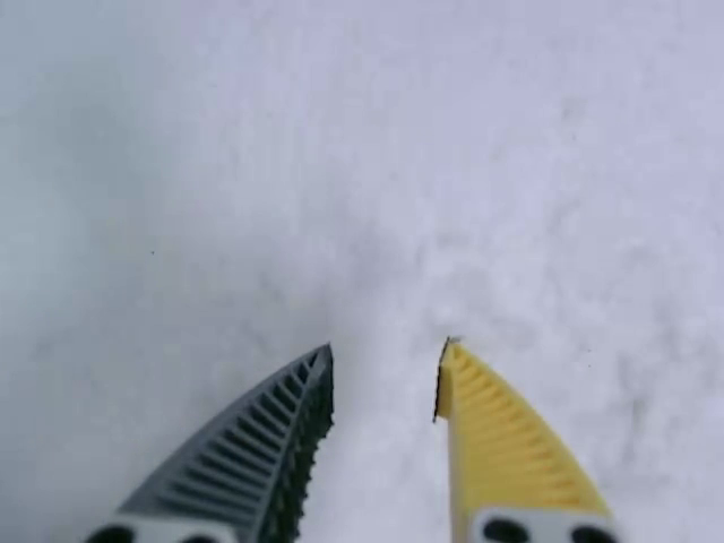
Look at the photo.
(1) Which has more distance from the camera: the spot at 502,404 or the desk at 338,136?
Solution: The desk at 338,136
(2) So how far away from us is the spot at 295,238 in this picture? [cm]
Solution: Approximately 17 cm
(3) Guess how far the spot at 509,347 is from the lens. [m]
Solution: Approximately 0.16 m
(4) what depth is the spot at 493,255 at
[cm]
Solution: Approximately 16 cm
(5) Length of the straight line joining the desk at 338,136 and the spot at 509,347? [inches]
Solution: Approximately 3 in
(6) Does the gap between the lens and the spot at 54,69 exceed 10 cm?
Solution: Yep
